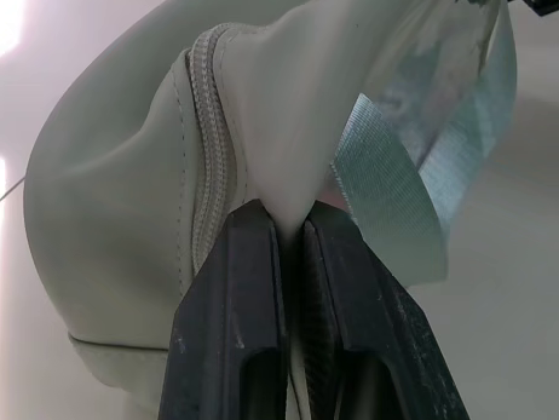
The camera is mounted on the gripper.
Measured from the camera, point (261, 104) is 92 mm away.
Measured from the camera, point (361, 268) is 72 mm away.
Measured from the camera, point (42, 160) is 119 mm away.
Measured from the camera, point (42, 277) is 130 mm away.
